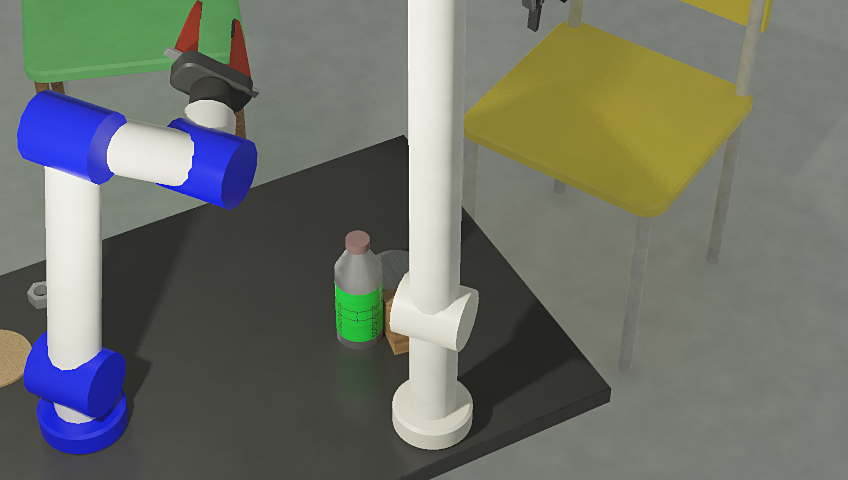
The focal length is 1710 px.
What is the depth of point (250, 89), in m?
2.03
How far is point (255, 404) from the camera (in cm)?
214.1
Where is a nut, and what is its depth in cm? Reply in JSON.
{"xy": [37, 291], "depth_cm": 226.7}
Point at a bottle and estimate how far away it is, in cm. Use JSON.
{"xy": [358, 294], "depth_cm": 213.7}
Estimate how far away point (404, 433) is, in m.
2.09
